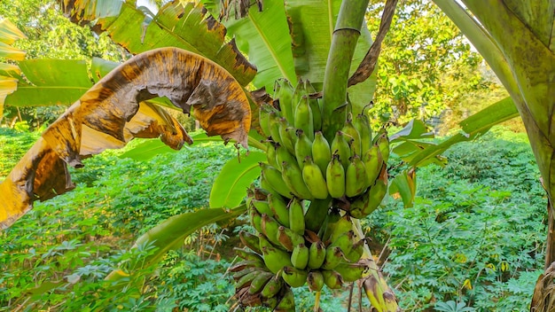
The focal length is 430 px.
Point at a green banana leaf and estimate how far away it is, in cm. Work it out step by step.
Pixel: (176, 233)
Endpoints: (105, 277), (244, 205)
Apparent size = sqrt((244 - 105)**2 + (277 - 205)**2) = 157 px
Real size ~ 42.0 cm
Distance from the camera = focal length * real size / apparent size = 430 * 42.0 / 157 = 115.0 cm
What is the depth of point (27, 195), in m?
0.804
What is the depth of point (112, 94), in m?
0.743
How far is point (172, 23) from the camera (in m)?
0.982
